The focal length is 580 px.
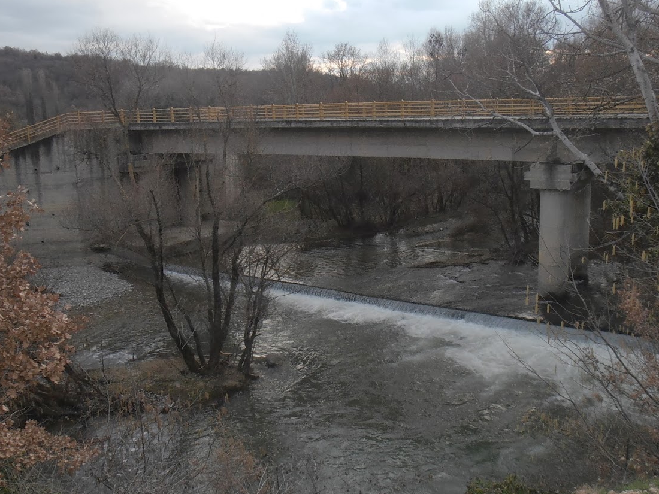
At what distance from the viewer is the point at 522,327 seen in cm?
1671

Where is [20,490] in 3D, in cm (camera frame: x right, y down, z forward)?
(-381, 300, 751)

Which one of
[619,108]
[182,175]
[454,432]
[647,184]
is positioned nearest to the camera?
[647,184]

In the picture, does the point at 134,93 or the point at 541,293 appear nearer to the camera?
the point at 541,293

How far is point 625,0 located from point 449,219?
25749 mm

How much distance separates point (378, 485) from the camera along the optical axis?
32.0 ft

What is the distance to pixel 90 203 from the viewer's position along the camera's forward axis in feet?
98.4

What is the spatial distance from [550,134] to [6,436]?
16.0 metres

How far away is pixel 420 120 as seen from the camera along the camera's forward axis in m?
22.5

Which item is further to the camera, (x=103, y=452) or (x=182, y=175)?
(x=182, y=175)

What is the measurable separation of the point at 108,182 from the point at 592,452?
2871 centimetres

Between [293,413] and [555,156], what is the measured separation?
41.6 feet

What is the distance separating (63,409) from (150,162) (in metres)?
21.2

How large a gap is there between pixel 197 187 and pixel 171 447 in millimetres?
7372

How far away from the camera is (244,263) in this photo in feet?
56.7

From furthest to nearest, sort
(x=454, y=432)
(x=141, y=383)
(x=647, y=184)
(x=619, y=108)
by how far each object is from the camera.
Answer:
(x=619, y=108)
(x=141, y=383)
(x=454, y=432)
(x=647, y=184)

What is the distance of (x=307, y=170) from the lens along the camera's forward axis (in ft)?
91.9

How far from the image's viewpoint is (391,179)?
3545 centimetres

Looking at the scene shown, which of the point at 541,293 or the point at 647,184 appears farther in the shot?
the point at 541,293

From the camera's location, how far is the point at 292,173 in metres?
27.7

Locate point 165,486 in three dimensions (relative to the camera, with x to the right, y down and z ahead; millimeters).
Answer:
(-2221, 3260, 8173)

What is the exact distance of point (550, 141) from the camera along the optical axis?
1958 centimetres

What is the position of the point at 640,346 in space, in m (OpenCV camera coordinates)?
(4.32, 1.38, 7.95)
